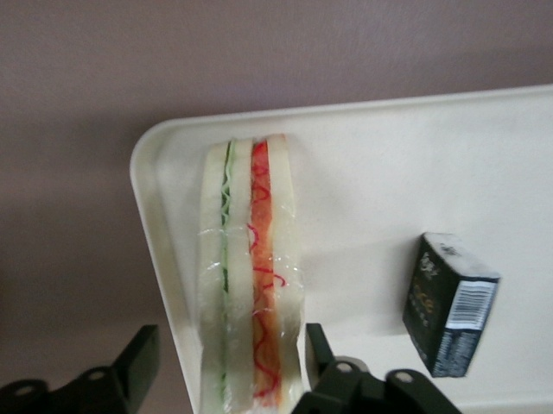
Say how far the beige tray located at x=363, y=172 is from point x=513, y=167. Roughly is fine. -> 9 centimetres
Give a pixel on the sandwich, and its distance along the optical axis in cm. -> x=251, y=276, 14 centimetres
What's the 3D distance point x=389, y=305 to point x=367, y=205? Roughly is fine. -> 8 centimetres
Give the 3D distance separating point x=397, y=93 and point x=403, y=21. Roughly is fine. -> 4 centimetres
